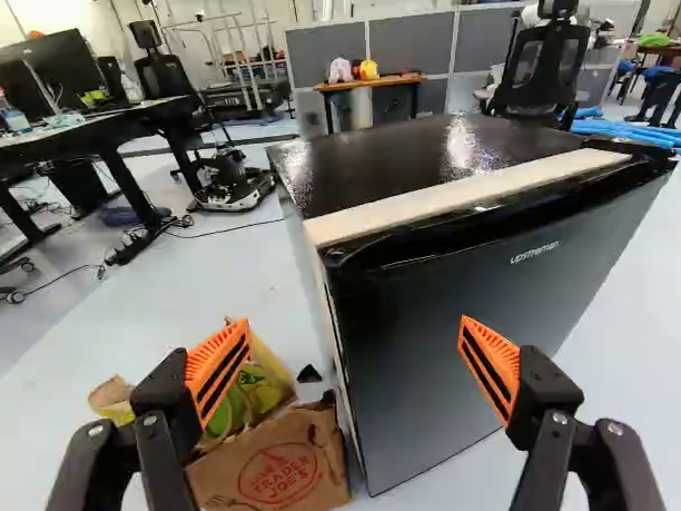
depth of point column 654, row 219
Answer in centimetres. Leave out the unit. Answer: 144.9
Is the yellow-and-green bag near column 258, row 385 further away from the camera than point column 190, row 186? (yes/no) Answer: No
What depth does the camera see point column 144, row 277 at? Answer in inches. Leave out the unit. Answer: 63.0
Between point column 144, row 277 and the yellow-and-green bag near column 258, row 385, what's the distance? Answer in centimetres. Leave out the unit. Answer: 123.0
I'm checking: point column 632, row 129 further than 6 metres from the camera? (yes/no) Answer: No
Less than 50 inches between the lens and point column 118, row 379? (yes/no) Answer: Yes
